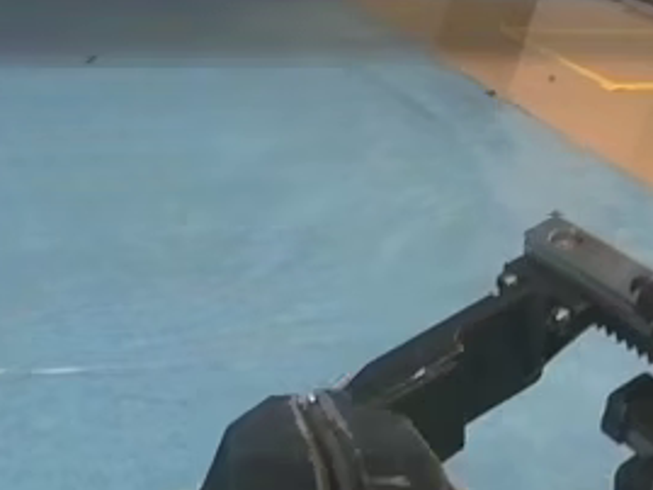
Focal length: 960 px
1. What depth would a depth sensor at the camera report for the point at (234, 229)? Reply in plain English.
Measured from the camera, the point at (234, 229) is 36.8 centimeters away.
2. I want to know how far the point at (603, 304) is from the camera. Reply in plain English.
The z-distance from the camera to the point at (603, 304) is 17.8 centimeters.
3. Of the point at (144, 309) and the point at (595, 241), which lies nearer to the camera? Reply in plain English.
Checking the point at (144, 309) against the point at (595, 241), the one with less depth is the point at (595, 241).
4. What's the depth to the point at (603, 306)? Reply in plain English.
The distance between the camera and the point at (603, 306) comes out to 17.8 centimeters.
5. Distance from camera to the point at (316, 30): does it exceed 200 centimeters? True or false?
False
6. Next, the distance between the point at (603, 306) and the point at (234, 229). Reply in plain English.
The vector from the point at (603, 306) to the point at (234, 229) has a length of 20.9 centimeters.
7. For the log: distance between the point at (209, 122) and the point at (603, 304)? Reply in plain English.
Taking depth into account, the point at (209, 122) and the point at (603, 304) are 30.6 centimeters apart.
